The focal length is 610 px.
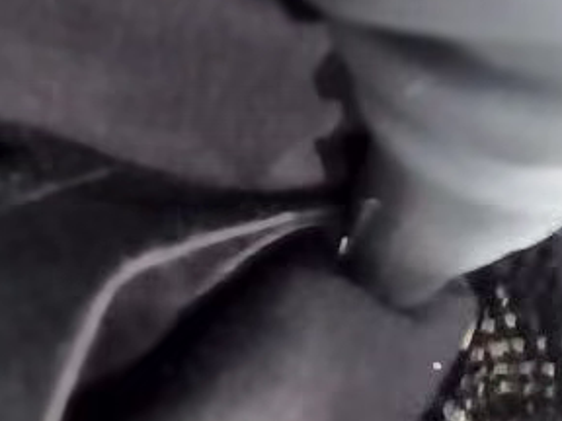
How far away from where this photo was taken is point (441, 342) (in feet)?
0.331

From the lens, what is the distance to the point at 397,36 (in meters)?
0.067

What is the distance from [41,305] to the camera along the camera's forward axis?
6.4 cm

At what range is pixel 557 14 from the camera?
2.25 inches

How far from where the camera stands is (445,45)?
62 millimetres

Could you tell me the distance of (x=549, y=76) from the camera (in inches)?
2.30

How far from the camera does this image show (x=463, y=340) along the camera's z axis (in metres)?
0.122
